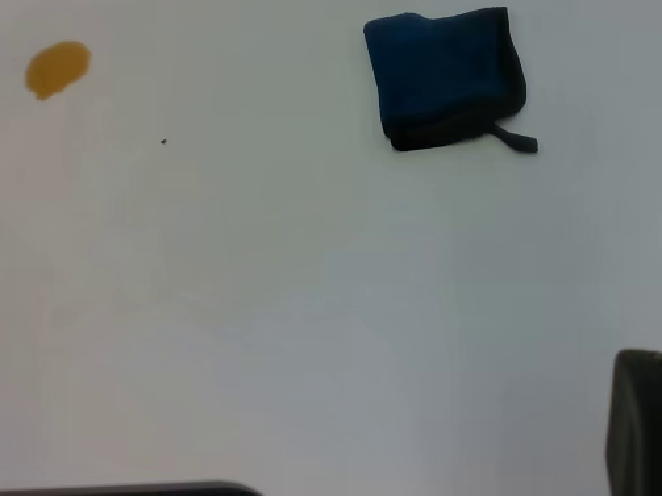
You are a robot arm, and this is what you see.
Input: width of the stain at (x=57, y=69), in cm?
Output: In reality, the stain at (x=57, y=69) is 5.4 cm wide.
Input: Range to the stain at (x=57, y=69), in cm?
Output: In this image, the depth of the stain at (x=57, y=69) is roughly 62.4 cm.
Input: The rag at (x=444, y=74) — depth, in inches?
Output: The rag at (x=444, y=74) has a depth from the camera of 23.1 in.
